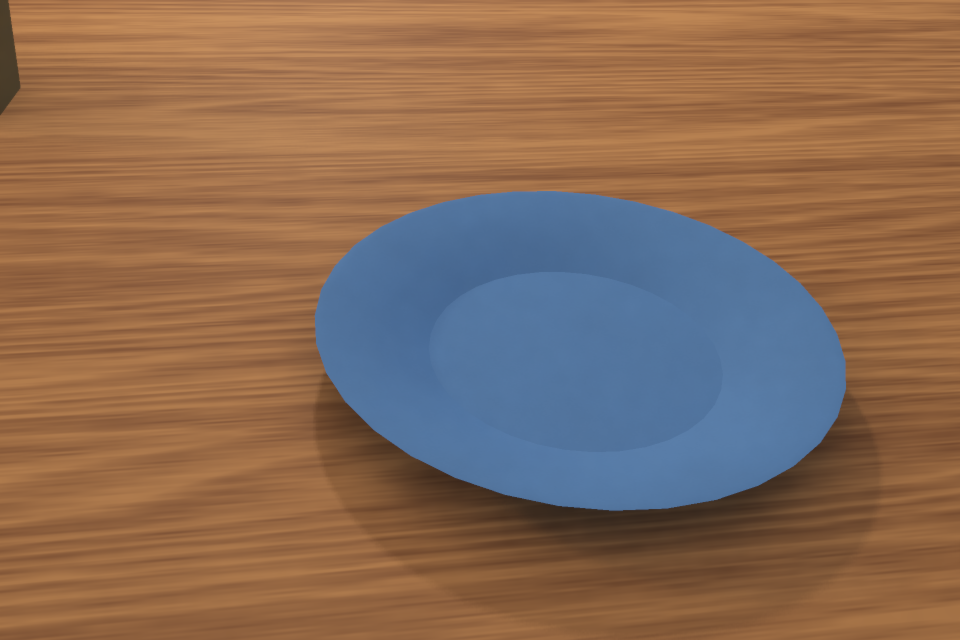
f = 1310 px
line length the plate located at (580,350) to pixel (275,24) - 30.4cm.
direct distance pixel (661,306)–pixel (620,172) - 10.7cm.
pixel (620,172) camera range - 57.3cm.
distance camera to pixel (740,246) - 49.9cm.
